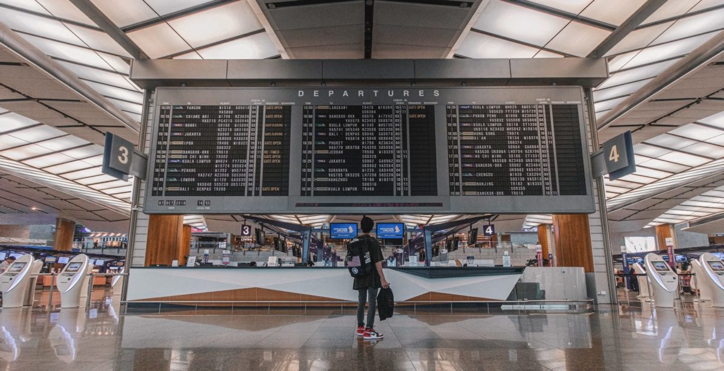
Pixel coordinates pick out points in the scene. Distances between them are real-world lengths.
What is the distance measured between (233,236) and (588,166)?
50.5m

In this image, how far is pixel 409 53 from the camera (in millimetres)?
9414

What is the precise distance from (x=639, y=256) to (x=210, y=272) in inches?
1299

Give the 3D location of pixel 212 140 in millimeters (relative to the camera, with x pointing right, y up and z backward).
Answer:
(-2984, 904, -8062)

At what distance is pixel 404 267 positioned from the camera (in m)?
8.85

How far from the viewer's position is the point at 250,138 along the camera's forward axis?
8070 millimetres

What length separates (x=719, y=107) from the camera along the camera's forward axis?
37.6 ft

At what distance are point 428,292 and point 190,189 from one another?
5.35m

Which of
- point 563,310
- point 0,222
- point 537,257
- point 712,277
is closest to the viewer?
point 563,310

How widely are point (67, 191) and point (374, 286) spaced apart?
75.1ft

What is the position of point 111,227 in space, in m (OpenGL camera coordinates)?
(-21.47, -3.62, -34.56)

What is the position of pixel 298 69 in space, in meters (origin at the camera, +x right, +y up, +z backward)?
(-1.40, 2.55, -8.90)

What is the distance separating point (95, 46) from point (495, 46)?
8762 millimetres

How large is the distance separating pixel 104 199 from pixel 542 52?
24517mm

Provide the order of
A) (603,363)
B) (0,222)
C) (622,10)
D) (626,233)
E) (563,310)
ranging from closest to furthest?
(603,363), (622,10), (563,310), (0,222), (626,233)

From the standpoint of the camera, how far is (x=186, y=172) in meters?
7.94

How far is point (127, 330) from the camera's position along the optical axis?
5484 millimetres

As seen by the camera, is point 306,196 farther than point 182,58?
No

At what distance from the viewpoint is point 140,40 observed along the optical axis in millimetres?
8305

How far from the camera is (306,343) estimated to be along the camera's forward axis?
438 centimetres

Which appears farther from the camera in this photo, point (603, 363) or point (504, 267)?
point (504, 267)

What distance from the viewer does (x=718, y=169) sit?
1800 centimetres

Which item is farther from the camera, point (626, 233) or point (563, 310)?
point (626, 233)
